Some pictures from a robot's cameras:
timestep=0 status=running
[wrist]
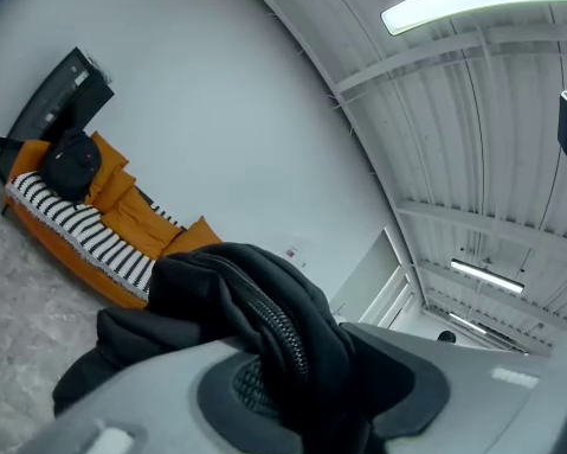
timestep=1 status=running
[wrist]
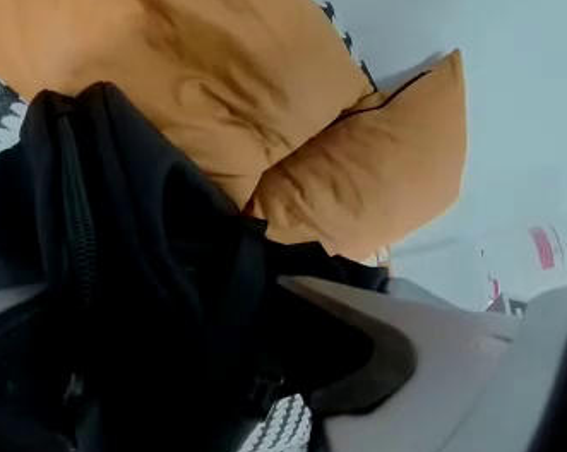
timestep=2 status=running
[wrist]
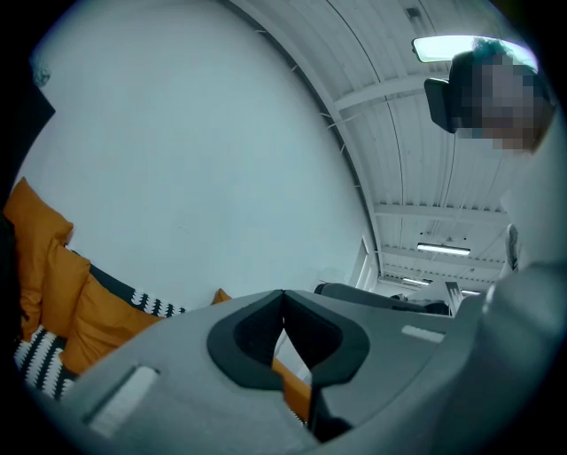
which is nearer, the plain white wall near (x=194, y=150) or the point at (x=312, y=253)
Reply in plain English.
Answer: That would be the plain white wall near (x=194, y=150).
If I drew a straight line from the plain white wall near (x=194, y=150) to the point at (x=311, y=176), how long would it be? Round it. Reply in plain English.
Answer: Roughly 105 cm in a straight line.
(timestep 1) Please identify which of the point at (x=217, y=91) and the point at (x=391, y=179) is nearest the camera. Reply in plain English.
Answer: Should be the point at (x=217, y=91).
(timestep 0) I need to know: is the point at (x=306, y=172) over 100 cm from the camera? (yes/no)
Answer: No.
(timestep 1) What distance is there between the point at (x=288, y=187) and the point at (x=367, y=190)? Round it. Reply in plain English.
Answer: I get 16 cm.
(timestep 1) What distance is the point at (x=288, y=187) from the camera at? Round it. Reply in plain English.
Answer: Close to 49 cm.
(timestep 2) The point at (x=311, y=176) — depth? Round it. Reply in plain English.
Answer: The depth is 130 cm.
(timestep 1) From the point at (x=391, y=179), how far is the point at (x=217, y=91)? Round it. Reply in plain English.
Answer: They're about 39 cm apart.
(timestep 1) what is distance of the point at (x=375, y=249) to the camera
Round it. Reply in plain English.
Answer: Looks like 69 cm.
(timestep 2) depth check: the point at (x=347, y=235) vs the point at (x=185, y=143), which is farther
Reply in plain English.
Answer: The farther one is the point at (x=347, y=235).
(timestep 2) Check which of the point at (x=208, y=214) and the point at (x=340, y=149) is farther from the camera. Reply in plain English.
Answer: The point at (x=340, y=149) is more distant.
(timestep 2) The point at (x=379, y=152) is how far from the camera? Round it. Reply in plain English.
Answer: Around 160 cm.
